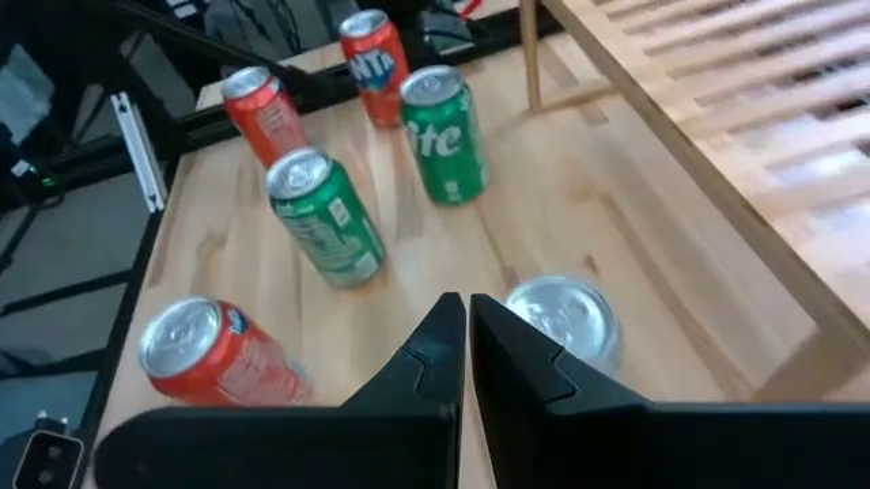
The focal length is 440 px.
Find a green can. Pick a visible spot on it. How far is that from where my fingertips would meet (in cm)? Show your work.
Where the fingertips would meet: pixel (475, 316), depth ≈ 10.9 cm
Green can: pixel (451, 133), depth ≈ 37.0 cm
Ahead = object depth - fingertip depth = 37.0 - 10.9 = 26.1 cm
Right of the fingertips ≈ 0.6 cm
Down from the fingertips ≈ -10.8 cm
Distance = √(ahead² + right² + down²) = √(26.1² + 0.6² + (-10.8)²) = 28.3 cm
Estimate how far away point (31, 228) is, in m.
2.190
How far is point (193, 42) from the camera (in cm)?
52.3
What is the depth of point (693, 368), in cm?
30.1
